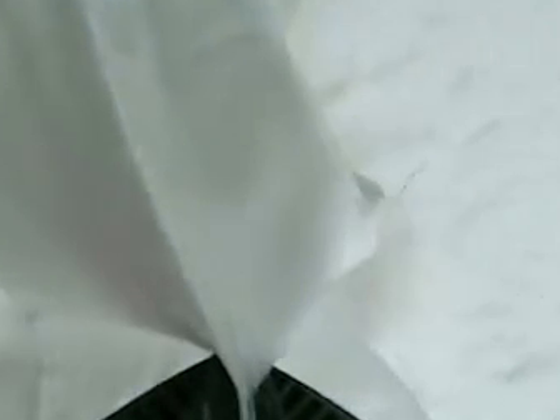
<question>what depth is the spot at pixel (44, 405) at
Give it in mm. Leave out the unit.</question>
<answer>218</answer>
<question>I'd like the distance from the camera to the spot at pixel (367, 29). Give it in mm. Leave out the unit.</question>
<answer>228</answer>
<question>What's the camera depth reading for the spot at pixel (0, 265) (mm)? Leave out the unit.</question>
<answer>214</answer>
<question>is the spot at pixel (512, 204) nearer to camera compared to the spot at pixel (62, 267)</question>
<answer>No.</answer>
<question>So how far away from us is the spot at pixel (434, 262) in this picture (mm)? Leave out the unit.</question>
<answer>243</answer>
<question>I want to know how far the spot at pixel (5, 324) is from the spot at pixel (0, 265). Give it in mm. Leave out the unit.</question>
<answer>18</answer>
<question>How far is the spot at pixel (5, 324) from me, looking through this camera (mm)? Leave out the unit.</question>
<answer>218</answer>
